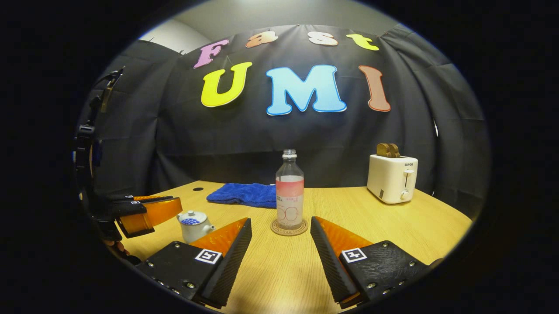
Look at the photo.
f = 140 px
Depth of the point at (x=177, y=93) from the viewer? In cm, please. 66.5
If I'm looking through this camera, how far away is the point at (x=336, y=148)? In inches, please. 22.0
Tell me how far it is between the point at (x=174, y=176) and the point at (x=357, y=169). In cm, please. 112.2
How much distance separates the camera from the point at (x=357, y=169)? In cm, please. 55.1
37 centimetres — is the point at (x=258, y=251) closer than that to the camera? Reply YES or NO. YES
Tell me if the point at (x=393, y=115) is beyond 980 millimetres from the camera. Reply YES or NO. NO
